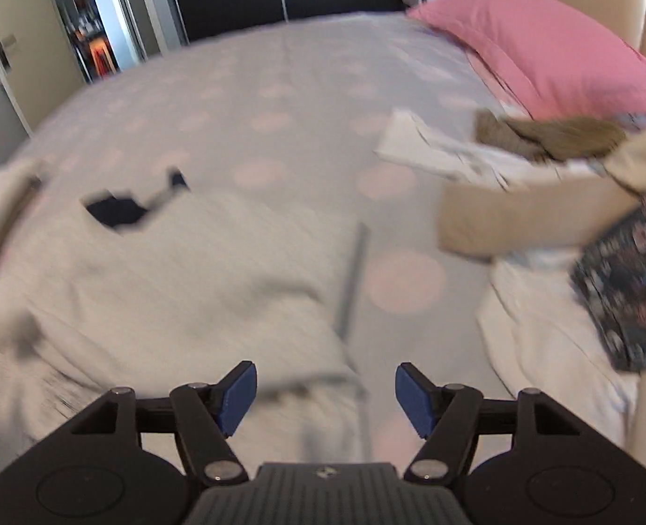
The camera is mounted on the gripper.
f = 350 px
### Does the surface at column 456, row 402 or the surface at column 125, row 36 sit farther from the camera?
The surface at column 125, row 36

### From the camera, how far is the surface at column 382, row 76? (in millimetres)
635 millimetres

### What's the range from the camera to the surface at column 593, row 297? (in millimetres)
212 millimetres

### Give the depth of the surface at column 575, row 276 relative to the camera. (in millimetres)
233 millimetres

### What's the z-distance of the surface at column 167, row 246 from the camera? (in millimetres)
338 millimetres

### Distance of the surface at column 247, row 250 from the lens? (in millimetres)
321 millimetres

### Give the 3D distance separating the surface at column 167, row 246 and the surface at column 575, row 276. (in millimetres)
383 millimetres

